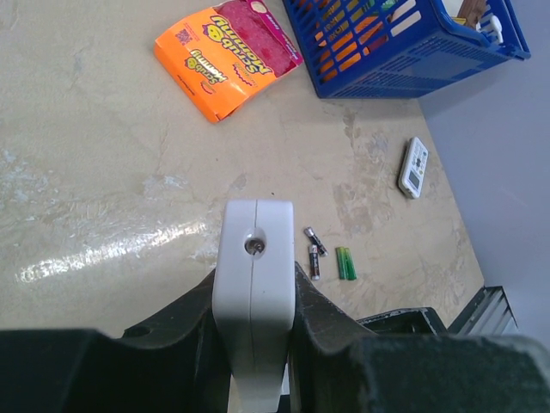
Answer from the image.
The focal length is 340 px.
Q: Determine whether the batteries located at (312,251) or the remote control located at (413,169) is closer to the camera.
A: the batteries
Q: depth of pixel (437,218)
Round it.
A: about 66 centimeters
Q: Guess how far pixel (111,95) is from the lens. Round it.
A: about 31 centimeters
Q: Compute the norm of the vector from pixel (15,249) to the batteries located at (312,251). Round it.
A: about 29 centimeters
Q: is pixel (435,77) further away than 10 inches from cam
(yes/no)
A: yes
